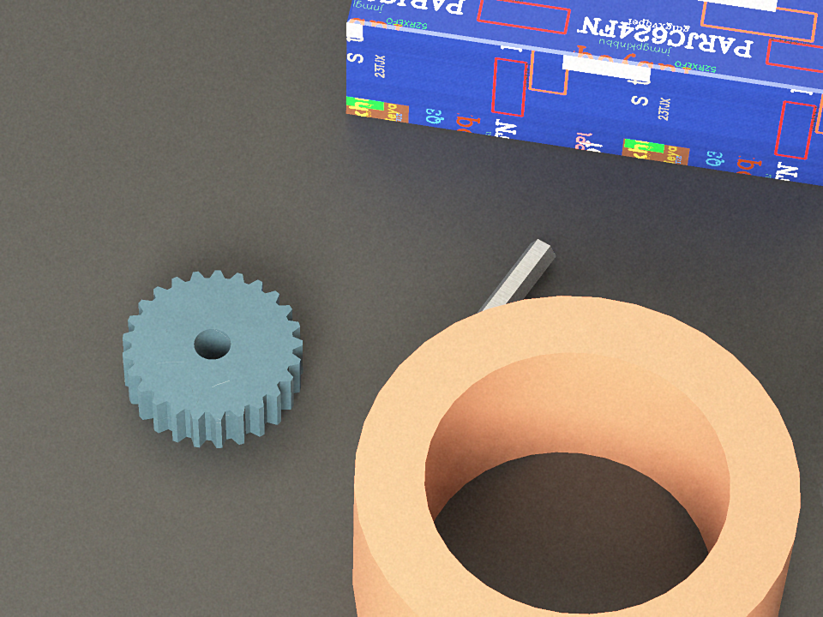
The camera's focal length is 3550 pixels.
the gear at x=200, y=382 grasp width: 47 millimeters
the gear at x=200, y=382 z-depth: 936 millimeters
